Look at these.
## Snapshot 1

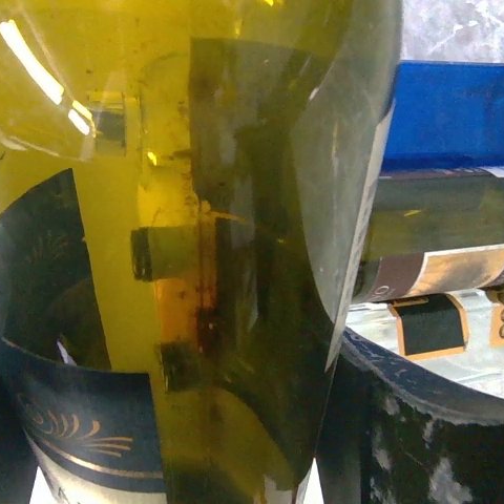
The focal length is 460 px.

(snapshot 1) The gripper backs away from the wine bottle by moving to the left.
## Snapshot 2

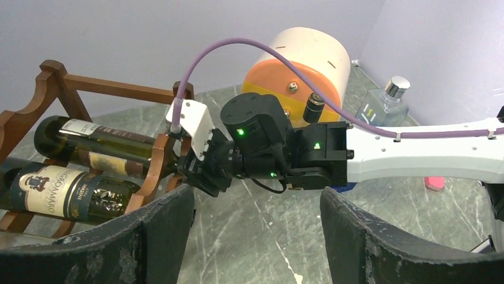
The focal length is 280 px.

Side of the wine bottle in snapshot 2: left.
